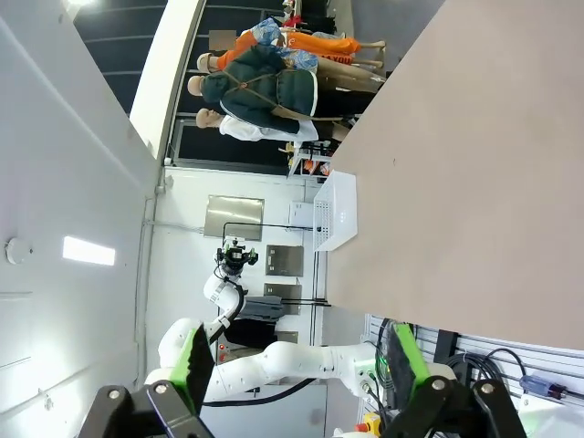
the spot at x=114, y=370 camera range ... 2.8 m
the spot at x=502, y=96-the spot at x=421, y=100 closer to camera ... the spot at x=502, y=96
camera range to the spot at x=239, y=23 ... 4.6 m
